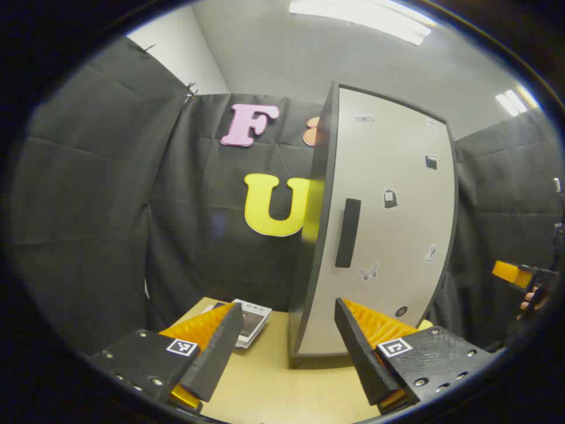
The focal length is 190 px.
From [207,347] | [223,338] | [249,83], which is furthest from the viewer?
[249,83]

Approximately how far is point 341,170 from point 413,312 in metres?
0.49

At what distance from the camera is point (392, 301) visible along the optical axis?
37.4cm

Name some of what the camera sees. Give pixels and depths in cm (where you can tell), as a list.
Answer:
- dark vertical handle [348, 232]: 36.1 cm
- booklet [253, 321]: 57.8 cm
- wooden table [272, 386]

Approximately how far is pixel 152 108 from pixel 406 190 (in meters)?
1.21

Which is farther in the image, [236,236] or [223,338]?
[236,236]

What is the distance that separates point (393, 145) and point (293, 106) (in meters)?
0.85

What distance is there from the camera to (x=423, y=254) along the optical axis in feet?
1.22

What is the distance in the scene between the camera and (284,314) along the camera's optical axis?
2.660ft

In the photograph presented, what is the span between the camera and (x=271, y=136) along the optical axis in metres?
0.96

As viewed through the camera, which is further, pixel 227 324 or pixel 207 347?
pixel 227 324

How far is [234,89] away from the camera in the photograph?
2116 millimetres

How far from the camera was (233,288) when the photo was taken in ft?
2.81

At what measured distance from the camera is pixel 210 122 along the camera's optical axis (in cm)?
93.8

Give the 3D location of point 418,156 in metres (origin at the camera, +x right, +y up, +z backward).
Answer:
(0.357, 0.170, -0.380)

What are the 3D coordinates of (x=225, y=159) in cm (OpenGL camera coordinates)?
(-30.3, 31.5, -92.2)

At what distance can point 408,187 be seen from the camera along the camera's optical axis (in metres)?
0.38

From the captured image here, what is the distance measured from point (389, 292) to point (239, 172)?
85.9 cm
